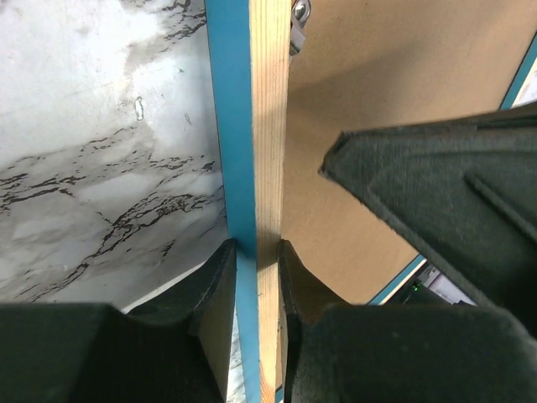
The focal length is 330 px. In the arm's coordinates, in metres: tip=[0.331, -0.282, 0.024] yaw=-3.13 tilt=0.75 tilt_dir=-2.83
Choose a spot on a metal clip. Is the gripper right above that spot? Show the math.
Metal clip: pixel (300, 12)
Going straight down, the gripper lands at: (256, 247)
Offset right in the picture ≈ 0.019 m
Offset up in the picture ≈ 0.092 m
Picture right, in the arm's axes = (cos(yaw), sin(yaw)) = (cos(-3.13), sin(-3.13)) = (-1.000, -0.012)
Picture up, in the arm's axes = (-sin(yaw), cos(yaw)) = (0.012, -1.000)
Move = offset right × picture right + offset up × picture up = 0.019 × (-1.000, -0.012) + 0.092 × (0.012, -1.000) = (-0.018, -0.092) m
Target = tip + move = (0.331, -0.282) + (-0.018, -0.092) = (0.313, -0.374) m
Length of the move = √((-0.018)² + (-0.092)²) = 0.094 m
Lined up (within 0.02 m)? 0.094 ≥ 0.02, so no
